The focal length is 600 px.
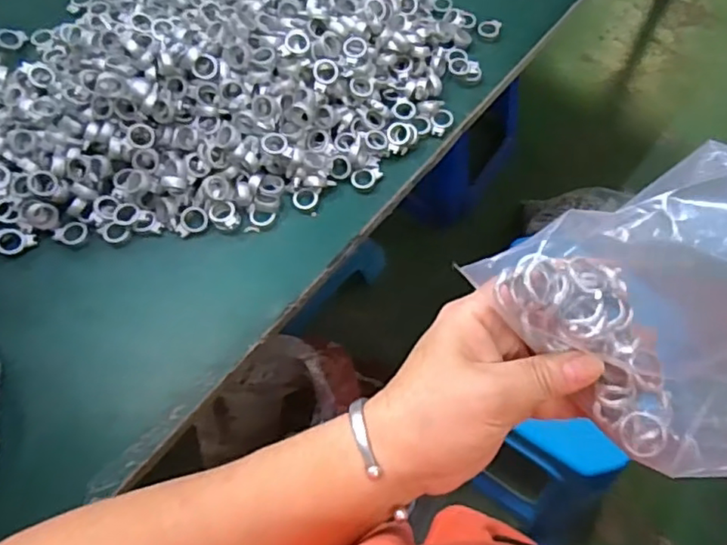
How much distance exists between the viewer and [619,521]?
110.5 cm

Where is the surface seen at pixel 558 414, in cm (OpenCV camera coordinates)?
(9.7, 7.0, 28.9)

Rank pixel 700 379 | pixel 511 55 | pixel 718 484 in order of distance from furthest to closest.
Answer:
pixel 718 484 > pixel 511 55 > pixel 700 379

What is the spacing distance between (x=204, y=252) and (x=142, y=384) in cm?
14.1

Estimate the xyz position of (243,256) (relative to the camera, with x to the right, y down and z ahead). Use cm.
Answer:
(-12.1, -1.8, 64.5)

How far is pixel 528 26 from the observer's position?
0.737 m

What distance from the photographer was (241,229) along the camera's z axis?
2.113ft

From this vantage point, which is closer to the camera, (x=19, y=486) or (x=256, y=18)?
(x=19, y=486)

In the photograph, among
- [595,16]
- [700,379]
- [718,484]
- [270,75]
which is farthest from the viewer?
[595,16]

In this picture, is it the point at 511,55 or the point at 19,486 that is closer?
the point at 19,486

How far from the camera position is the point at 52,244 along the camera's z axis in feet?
2.173

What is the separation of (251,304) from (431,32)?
0.381m

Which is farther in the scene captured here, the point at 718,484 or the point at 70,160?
the point at 718,484

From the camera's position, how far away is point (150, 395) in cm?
60.7

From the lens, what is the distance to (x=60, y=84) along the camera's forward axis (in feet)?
2.260

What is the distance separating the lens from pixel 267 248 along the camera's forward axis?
64.6cm

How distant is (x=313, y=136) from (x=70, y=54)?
0.284 metres

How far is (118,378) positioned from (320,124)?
1.054 feet

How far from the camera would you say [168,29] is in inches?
26.19

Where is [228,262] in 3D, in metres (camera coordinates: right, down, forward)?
(-0.135, -0.012, 0.644)

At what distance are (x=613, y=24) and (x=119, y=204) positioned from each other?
5.205 ft

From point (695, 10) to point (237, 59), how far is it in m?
1.629

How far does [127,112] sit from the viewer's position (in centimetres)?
65.9
